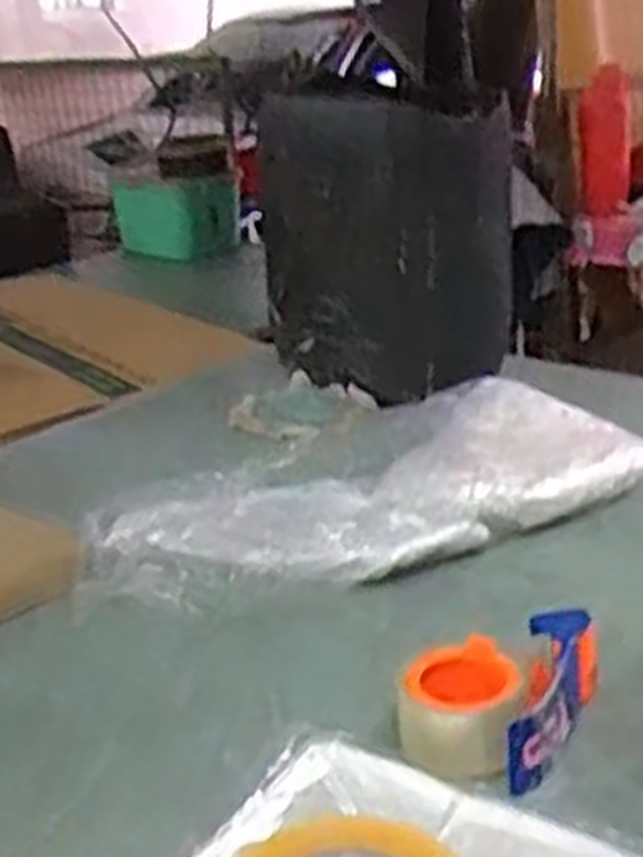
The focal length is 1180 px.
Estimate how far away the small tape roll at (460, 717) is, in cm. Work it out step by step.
Opposite edges: (471, 633), (471, 782)
True span ≈ 10.0 cm
Span in the image = 782 - 633 = 149 px
Depth = focal length × true span / span in the image = 1180 × 10.0 / 149 = 79.2 cm
